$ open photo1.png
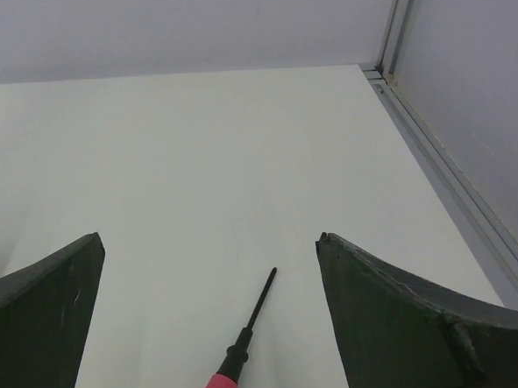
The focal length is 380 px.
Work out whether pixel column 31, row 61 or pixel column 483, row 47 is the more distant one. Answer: pixel column 31, row 61
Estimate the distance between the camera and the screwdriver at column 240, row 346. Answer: 283 mm
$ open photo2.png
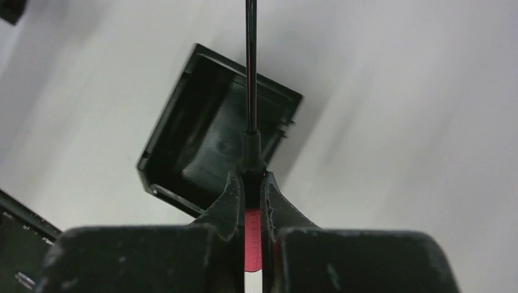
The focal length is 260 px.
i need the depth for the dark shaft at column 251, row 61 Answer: 119 mm
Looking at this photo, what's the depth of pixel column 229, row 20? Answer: 333 mm
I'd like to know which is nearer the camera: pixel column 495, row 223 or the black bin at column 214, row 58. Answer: the black bin at column 214, row 58
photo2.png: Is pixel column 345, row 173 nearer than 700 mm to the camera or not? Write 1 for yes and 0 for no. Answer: 1
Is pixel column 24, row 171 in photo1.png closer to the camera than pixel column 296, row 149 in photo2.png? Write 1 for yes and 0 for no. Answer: 0
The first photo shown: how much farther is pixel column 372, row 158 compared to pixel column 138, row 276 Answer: 129 mm
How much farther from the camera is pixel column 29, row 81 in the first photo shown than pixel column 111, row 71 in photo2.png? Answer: 224 mm
